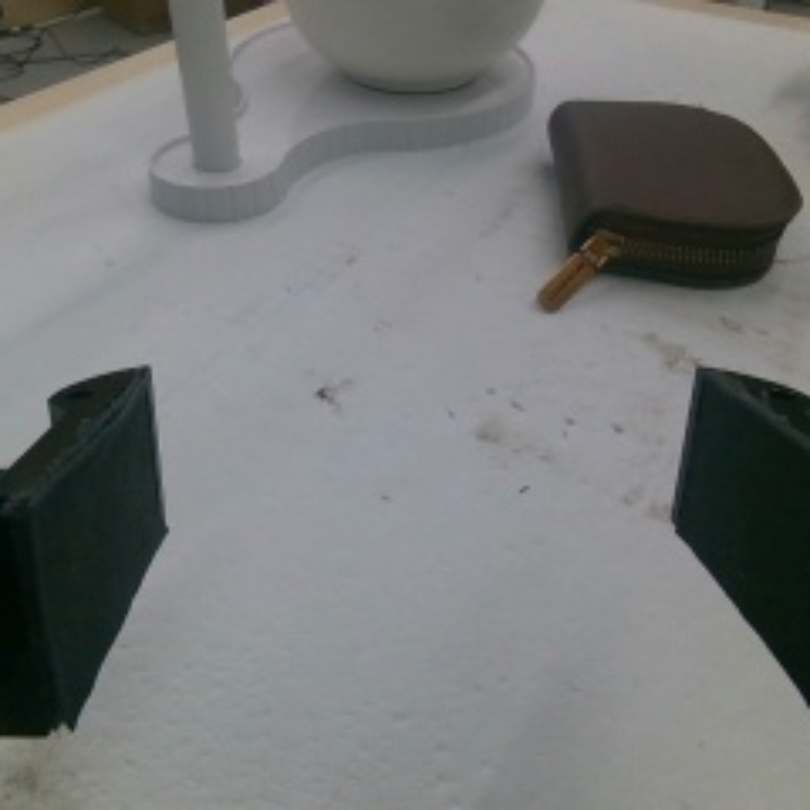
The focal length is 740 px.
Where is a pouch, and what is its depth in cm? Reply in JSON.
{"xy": [680, 194], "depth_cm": 27.0}
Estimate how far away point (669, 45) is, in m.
0.49
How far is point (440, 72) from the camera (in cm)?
35.0
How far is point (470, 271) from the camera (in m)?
0.28
